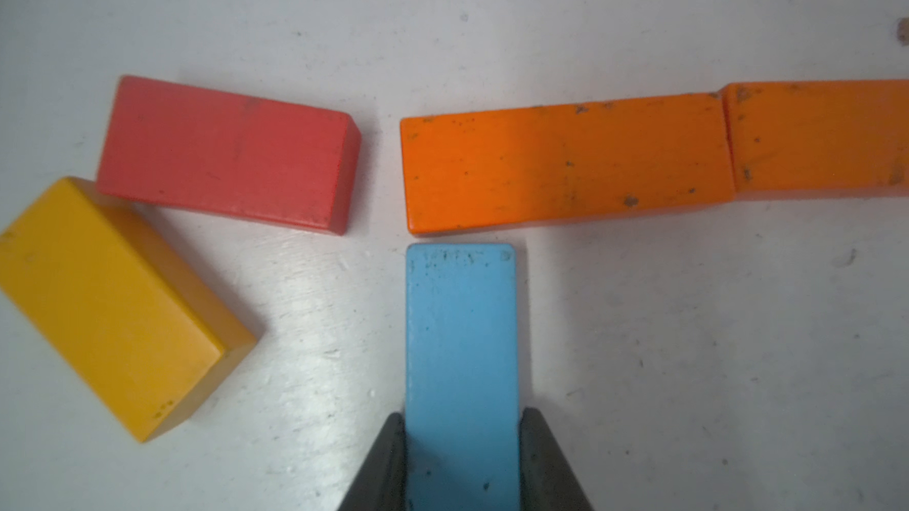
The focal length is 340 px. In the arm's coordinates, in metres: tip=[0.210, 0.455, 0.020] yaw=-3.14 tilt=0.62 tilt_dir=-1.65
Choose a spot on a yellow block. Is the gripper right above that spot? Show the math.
Yellow block: pixel (107, 300)
Spot straight below the gripper: (456, 434)
Gap right in the image ~ -0.089 m
Gap up in the image ~ 0.033 m
Image right, in the arm's axes = (cos(yaw), sin(yaw)) = (cos(-3.14), sin(-3.14)) = (-1.000, -0.002)
Image up, in the arm's axes = (-sin(yaw), cos(yaw)) = (0.002, -1.000)
Move = gap right * image right + gap up * image up = -0.089 * (-1.000, -0.002) + 0.033 * (0.002, -1.000) = (0.089, -0.033) m
Goal = tip + move = (0.210, 0.455) + (0.089, -0.033) = (0.299, 0.422) m
Distance to move = sqrt(0.089**2 + (-0.033)**2) = 0.095 m
Lined up (within 0.02 m)? 0.095 >= 0.02, so no
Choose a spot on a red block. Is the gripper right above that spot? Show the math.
Red block: pixel (227, 154)
Spot straight below the gripper: (456, 434)
Gap right in the image ~ -0.063 m
Gap up in the image ~ 0.069 m
Image right, in the arm's axes = (cos(yaw), sin(yaw)) = (cos(-3.14), sin(-3.14)) = (-1.000, -0.002)
Image up, in the arm's axes = (-sin(yaw), cos(yaw)) = (0.002, -1.000)
Move = gap right * image right + gap up * image up = -0.063 * (-1.000, -0.002) + 0.069 * (0.002, -1.000) = (0.063, -0.069) m
Goal = tip + move = (0.210, 0.455) + (0.063, -0.069) = (0.273, 0.386) m
Distance to move = sqrt(0.063**2 + (-0.069)**2) = 0.093 m
Lined up (within 0.02 m)? 0.093 >= 0.02, so no
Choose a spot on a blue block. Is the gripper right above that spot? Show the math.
Blue block: pixel (461, 332)
Spot straight below the gripper: (456, 434)
Gap right in the image ~ -0.001 m
Gap up in the image ~ 0.027 m
Image right, in the arm's axes = (cos(yaw), sin(yaw)) = (cos(-3.14), sin(-3.14)) = (-1.000, -0.002)
Image up, in the arm's axes = (-sin(yaw), cos(yaw)) = (0.002, -1.000)
Move = gap right * image right + gap up * image up = -0.001 * (-1.000, -0.002) + 0.027 * (0.002, -1.000) = (0.001, -0.027) m
Goal = tip + move = (0.210, 0.455) + (0.001, -0.027) = (0.211, 0.428) m
Distance to move = sqrt(0.001**2 + (-0.027)**2) = 0.027 m
Lined up (within 0.02 m)? 0.027 >= 0.02, so no
